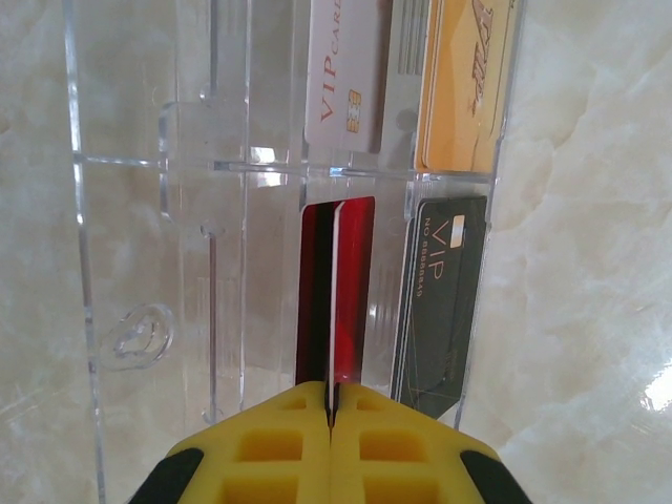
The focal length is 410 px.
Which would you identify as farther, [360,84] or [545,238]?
[545,238]

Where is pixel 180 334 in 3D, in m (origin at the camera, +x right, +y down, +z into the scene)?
(-0.077, 0.041, 0.214)

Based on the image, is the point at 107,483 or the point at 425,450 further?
the point at 107,483

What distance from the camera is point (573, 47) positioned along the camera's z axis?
0.145 m

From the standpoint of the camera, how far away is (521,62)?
150 millimetres

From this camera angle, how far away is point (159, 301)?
213mm

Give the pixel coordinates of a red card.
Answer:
(336, 294)

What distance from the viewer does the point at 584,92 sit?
147mm

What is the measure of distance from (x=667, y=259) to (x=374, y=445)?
144 mm

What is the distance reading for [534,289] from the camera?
16.4cm

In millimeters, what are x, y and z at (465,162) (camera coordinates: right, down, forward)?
(45, -31, 135)

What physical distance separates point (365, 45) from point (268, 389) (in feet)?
0.526

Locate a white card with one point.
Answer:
(347, 75)

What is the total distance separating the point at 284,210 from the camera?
0.608 feet

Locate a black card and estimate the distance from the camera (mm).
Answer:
[441,306], 141 mm

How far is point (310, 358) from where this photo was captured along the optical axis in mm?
104

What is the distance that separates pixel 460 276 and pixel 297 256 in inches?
2.89

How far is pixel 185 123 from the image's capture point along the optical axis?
18.9 cm

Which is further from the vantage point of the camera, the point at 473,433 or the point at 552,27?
the point at 473,433

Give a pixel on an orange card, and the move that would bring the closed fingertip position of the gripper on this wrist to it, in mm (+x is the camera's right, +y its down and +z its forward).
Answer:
(462, 84), offset (39, -86, 30)
